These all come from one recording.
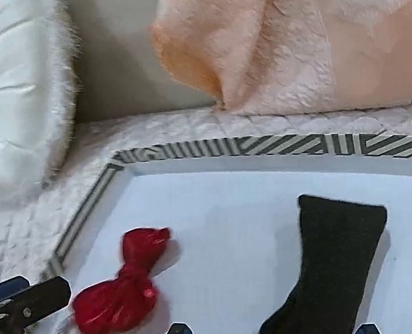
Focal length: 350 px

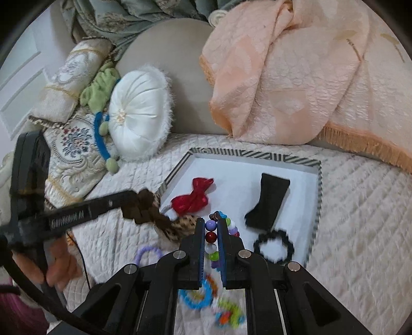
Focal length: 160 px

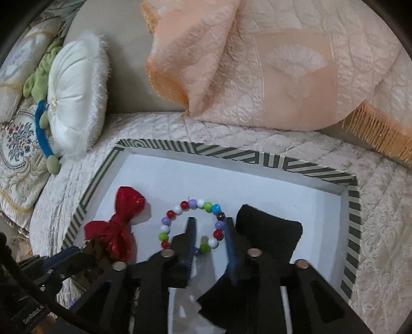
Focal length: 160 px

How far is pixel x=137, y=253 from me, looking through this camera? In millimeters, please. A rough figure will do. 158 millimetres
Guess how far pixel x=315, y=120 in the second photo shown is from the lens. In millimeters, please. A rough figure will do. 266 millimetres
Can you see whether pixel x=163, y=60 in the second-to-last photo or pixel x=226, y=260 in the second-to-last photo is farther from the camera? Pixel x=163, y=60 in the second-to-last photo
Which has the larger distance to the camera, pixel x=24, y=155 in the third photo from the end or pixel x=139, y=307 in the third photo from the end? Pixel x=24, y=155 in the third photo from the end
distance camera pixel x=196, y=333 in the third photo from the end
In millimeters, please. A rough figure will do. 214 millimetres
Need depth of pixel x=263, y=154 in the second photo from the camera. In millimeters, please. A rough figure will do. 325 millimetres
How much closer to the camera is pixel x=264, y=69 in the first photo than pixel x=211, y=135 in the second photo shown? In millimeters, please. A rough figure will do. 196 millimetres
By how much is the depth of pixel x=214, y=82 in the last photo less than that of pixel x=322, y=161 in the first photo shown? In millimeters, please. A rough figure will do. 59 millimetres
